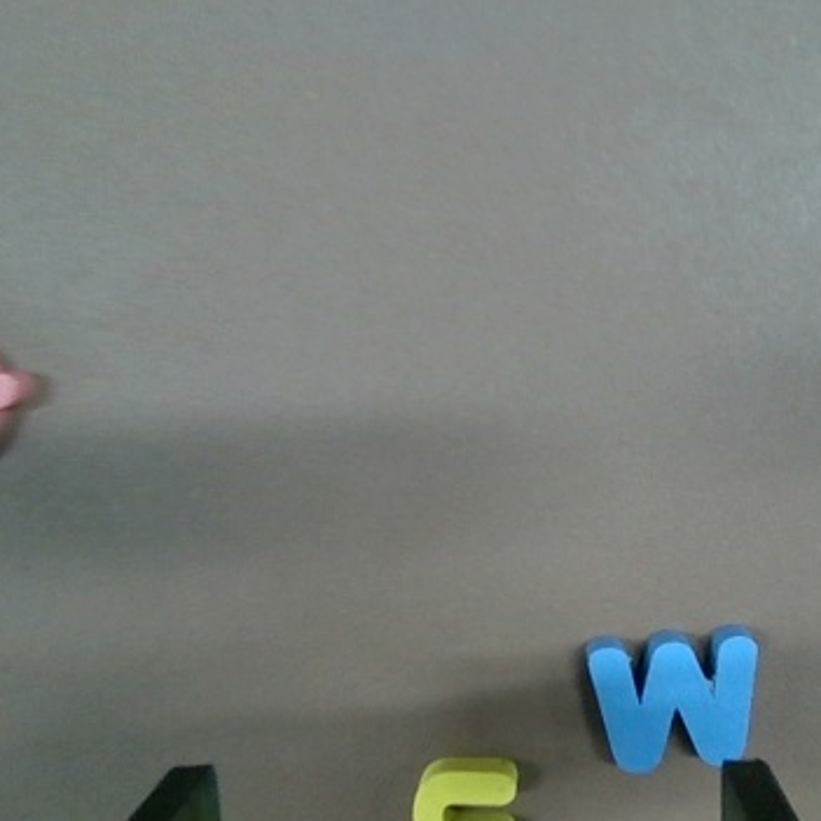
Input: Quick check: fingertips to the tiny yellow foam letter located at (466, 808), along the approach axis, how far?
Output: The axial distance from the jaws to the tiny yellow foam letter located at (466, 808) is 2.1 inches.
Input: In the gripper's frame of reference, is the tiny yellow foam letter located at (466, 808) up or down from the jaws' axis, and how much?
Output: The up/down move of the end effector in its own frame that lines it up with the tiny yellow foam letter located at (466, 808) is 1.3 inches down.
